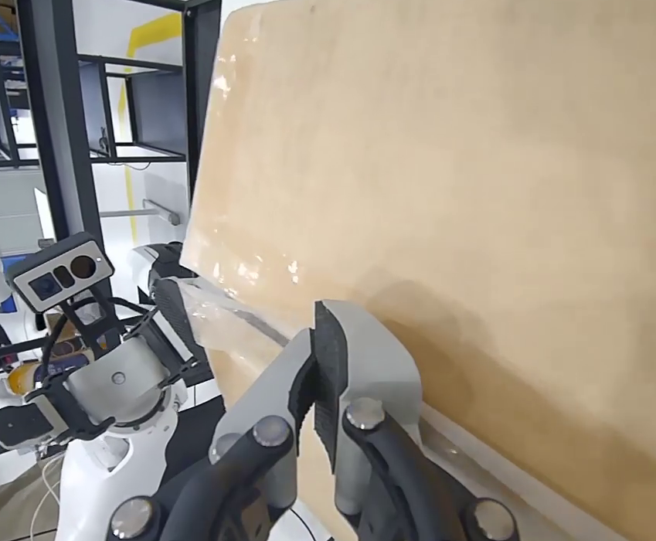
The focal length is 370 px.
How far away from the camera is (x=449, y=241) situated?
0.350 ft

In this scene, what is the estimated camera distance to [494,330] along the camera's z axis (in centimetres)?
9.9

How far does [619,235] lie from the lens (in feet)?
0.254

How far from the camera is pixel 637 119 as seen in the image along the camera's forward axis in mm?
74

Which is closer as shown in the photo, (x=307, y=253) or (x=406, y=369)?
(x=406, y=369)

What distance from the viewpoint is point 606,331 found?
80 millimetres

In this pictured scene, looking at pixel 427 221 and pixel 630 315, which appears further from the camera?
pixel 427 221

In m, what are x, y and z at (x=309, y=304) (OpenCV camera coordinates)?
(-0.009, 0.016, 0.154)

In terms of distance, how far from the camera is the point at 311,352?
111 mm

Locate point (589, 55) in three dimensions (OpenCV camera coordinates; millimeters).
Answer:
(56, -46, 79)

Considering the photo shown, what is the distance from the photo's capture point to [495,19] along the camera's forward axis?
9.3 cm

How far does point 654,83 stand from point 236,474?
0.114 meters

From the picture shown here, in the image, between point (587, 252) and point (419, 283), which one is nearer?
point (587, 252)

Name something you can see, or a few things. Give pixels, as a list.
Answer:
- clear tape (229, 319)

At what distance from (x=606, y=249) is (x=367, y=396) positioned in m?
0.064

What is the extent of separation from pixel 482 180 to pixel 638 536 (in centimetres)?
9.4

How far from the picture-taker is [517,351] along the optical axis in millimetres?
95
